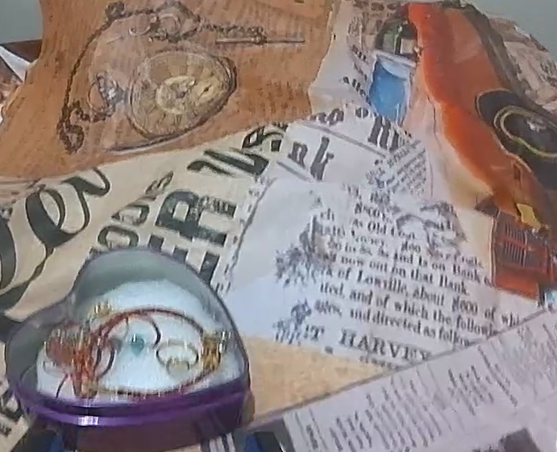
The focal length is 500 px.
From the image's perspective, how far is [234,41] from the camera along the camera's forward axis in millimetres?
566

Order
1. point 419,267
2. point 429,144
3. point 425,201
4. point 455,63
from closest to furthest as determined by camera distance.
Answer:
point 419,267
point 425,201
point 429,144
point 455,63

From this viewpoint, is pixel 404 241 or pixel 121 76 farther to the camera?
pixel 121 76

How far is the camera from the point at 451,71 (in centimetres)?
62.2

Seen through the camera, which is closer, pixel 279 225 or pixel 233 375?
pixel 233 375

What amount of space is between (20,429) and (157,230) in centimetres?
13.8

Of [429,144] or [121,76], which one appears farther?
[121,76]

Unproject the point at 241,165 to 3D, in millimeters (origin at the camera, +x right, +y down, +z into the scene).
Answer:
(-24, -40, 331)

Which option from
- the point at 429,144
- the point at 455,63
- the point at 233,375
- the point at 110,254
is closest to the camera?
the point at 233,375

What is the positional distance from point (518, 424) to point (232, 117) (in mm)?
380

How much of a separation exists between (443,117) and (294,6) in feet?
0.938

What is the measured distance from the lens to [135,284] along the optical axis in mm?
230

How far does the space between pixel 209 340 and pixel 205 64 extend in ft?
1.409

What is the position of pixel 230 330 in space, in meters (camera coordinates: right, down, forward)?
(-0.020, 0.044, 0.207)

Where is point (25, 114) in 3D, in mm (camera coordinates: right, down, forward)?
(-310, -155, 568)

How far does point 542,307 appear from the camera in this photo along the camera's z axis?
26.3cm

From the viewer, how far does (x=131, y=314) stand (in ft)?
0.708

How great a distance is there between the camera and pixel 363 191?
1.021ft

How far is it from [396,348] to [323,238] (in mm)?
80

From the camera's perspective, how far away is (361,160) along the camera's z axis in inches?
15.32

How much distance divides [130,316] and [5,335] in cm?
8.0

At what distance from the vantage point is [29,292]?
248mm

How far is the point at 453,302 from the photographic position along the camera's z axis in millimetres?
261
